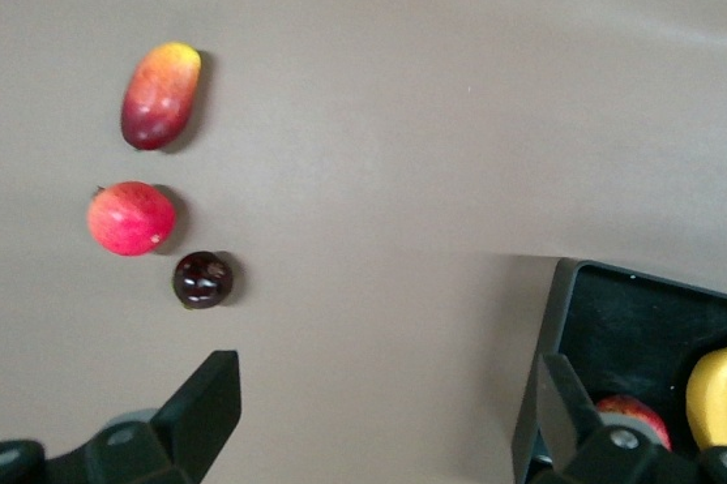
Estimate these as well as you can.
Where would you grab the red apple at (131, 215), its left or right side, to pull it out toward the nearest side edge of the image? left
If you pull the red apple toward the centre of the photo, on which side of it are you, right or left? right
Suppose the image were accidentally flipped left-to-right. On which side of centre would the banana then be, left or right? left
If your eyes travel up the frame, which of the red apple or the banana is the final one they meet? the red apple
